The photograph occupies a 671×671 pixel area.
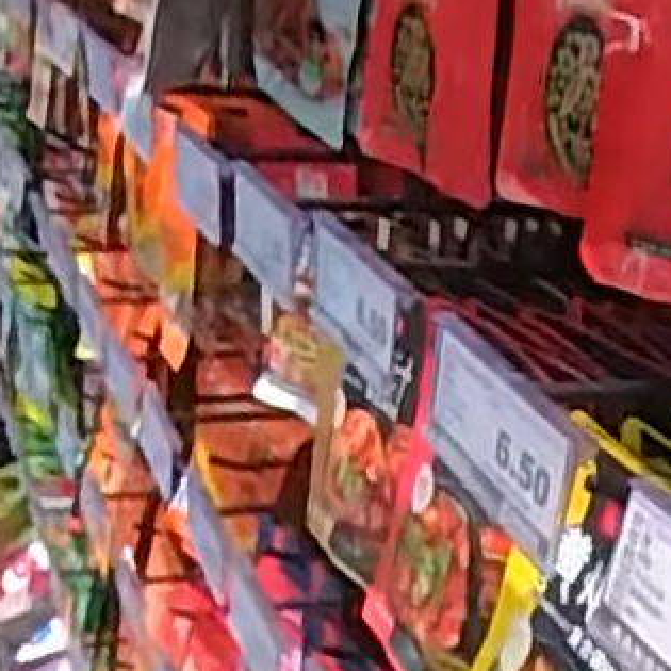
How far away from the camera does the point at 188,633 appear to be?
1.243m

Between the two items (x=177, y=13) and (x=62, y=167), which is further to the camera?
(x=62, y=167)

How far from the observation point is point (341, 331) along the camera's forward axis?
567mm

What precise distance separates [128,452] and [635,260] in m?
1.137

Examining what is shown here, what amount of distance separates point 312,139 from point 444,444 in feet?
1.595

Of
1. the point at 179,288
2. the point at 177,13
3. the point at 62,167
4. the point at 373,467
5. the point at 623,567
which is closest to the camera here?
the point at 623,567

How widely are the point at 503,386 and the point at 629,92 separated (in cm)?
9.9

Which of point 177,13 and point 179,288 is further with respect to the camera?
point 179,288

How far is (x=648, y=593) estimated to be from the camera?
340 mm

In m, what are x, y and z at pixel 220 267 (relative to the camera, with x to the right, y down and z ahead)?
(-0.090, -0.053, 1.130)

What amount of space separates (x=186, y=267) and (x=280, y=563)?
27.8 centimetres

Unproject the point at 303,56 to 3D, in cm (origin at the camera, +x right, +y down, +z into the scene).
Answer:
(-1.9, -17.6, 90.9)

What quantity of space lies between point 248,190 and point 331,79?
0.233 meters

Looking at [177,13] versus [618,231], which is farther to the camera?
[177,13]

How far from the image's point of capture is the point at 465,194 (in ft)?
2.051

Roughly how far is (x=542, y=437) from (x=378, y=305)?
136 millimetres

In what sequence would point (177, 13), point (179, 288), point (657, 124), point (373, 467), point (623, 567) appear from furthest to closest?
point (179, 288), point (177, 13), point (373, 467), point (657, 124), point (623, 567)

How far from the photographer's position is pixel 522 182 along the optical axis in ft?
1.872

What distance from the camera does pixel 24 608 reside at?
98.66 inches

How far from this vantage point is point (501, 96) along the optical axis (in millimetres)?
574

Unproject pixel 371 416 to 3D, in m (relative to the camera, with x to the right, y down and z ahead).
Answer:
(0.019, 0.042, 0.722)

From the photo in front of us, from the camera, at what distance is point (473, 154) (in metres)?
0.607

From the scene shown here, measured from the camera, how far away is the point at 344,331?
56.7 cm
